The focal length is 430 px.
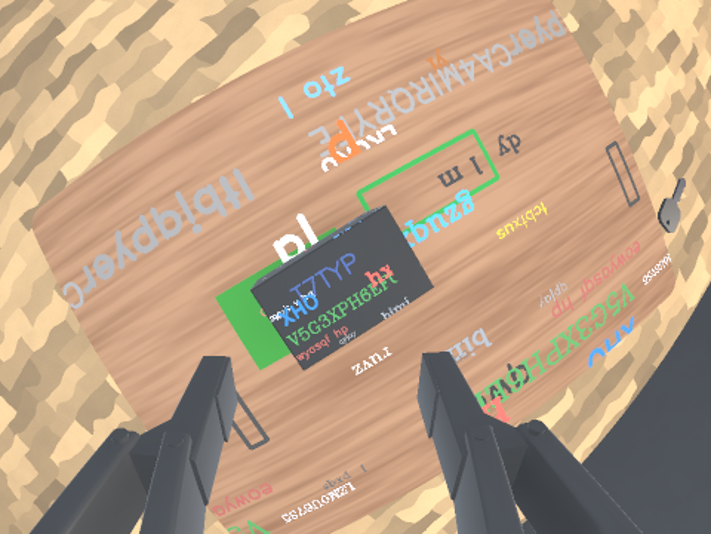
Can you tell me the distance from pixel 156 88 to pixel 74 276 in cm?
11.7

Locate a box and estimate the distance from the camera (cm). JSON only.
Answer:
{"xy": [341, 287], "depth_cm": 18.4}

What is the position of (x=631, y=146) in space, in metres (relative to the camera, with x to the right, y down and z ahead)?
(0.202, -0.087, 0.261)

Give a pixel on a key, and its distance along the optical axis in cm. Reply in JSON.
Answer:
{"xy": [671, 208], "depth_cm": 26.6}

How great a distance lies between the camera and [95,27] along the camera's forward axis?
201mm

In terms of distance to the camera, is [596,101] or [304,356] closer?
[304,356]

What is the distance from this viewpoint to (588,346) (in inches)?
10.29

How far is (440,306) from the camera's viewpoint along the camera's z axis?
0.242m

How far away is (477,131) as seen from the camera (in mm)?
239

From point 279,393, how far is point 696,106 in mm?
399

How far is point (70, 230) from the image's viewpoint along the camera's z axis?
0.207 metres

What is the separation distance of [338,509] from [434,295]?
147 millimetres

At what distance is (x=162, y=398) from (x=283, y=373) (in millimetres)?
73

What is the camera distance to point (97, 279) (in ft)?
0.693

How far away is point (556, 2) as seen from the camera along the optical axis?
245 millimetres

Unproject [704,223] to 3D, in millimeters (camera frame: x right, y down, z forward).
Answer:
(294, -36, 279)

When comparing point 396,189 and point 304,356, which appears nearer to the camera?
point 304,356

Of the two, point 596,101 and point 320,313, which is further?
point 596,101

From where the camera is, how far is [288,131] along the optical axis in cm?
22.2
